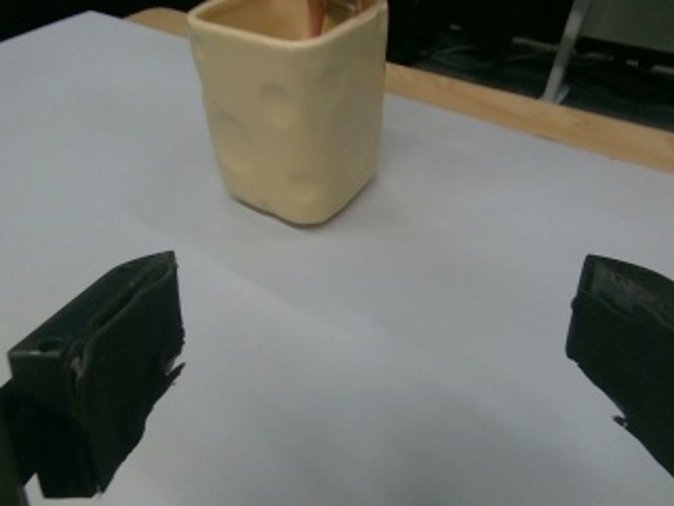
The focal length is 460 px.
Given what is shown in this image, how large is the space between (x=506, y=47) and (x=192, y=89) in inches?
57.57

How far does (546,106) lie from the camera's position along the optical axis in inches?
16.37

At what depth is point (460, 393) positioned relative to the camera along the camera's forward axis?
0.200 meters

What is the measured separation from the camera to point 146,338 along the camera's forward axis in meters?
0.075

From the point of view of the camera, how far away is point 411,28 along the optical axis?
1753mm

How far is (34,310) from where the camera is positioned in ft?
0.769

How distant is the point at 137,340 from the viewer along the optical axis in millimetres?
73

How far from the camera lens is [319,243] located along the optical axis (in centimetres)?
26.6

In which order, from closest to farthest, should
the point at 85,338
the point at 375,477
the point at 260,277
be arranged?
the point at 85,338 → the point at 375,477 → the point at 260,277

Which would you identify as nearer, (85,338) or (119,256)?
(85,338)

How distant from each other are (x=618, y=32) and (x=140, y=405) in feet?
5.618

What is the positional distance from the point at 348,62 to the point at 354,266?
0.343ft

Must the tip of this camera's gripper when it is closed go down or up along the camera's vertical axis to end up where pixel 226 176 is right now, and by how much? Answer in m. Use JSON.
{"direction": "up", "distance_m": 0.053}

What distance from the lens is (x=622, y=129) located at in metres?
0.385

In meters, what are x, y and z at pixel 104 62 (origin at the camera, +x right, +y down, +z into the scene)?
(-0.233, -0.191, 0.450)

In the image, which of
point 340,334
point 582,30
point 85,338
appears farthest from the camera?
point 582,30

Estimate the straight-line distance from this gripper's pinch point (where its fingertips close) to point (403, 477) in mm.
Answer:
104

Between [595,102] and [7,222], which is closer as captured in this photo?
[7,222]

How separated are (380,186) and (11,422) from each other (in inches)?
10.30

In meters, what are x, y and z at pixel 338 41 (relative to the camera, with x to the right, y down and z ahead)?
(0.000, -0.094, 0.202)

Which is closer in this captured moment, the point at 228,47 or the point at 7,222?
the point at 228,47

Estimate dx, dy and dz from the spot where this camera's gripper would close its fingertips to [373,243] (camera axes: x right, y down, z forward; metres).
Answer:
(0.015, -0.012, 0.153)

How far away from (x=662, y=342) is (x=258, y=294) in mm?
193

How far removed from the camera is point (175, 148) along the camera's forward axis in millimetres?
338

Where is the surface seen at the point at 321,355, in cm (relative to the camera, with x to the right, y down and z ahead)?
(-0.7, 4.8, 21.4)

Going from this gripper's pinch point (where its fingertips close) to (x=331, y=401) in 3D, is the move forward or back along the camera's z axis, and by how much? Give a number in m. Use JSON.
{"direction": "forward", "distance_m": 0.086}

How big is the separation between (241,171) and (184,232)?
52 mm
